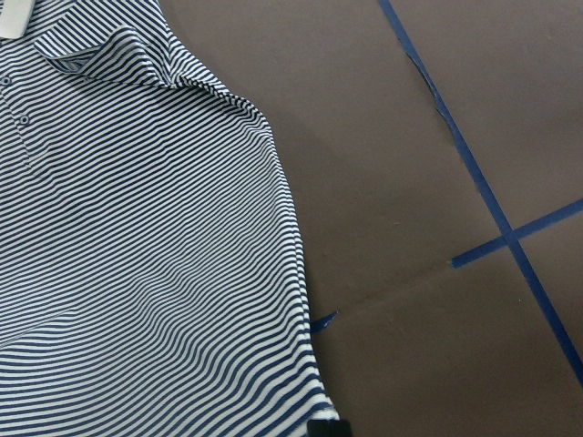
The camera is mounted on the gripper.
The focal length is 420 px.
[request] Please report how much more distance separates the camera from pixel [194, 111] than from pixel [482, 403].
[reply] 0.061 m
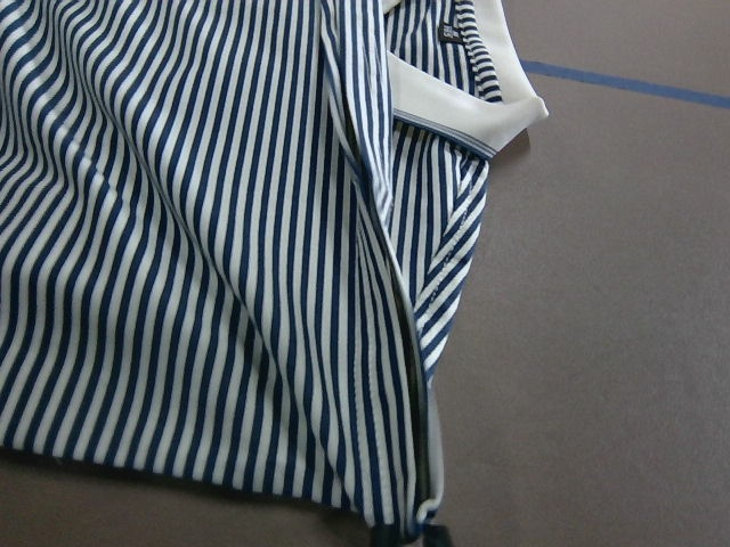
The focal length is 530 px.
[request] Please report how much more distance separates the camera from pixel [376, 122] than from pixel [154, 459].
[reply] 0.062 m
